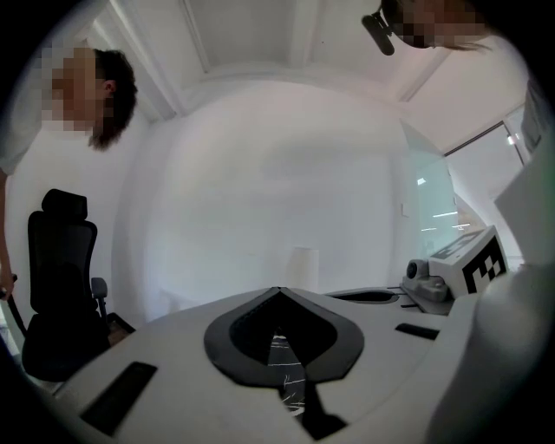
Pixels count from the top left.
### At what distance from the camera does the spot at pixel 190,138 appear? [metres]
It's about 0.753 metres away.

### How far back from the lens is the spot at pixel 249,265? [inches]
Somewhere near 26.4 inches.

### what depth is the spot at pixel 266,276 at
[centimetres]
It's about 66.7 centimetres away.

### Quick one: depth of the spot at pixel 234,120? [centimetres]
It's about 77.4 centimetres away.

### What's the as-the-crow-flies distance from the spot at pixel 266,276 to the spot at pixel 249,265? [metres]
My estimate is 0.108 metres.

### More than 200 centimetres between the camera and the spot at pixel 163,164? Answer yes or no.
no

